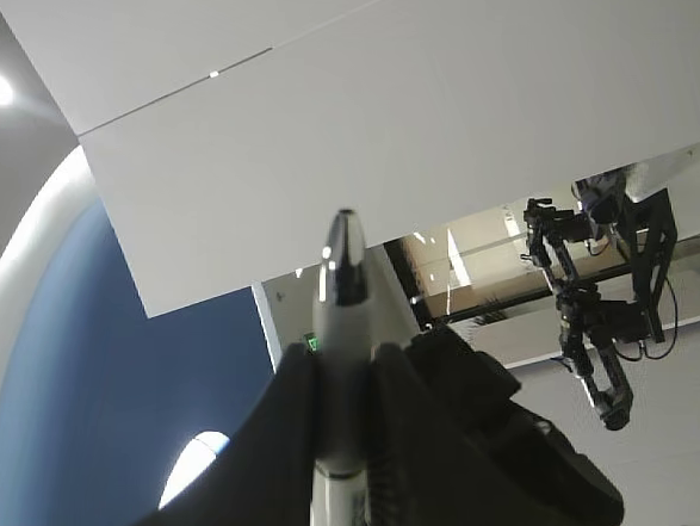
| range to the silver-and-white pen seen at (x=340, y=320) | 105 millimeters |
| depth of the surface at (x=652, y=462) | 3148 millimeters |
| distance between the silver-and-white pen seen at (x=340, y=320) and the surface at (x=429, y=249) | 5983 millimeters |
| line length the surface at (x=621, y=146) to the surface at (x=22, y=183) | 2571 millimeters |
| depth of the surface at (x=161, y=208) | 1200 millimeters |
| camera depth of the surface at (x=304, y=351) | 113 millimeters |
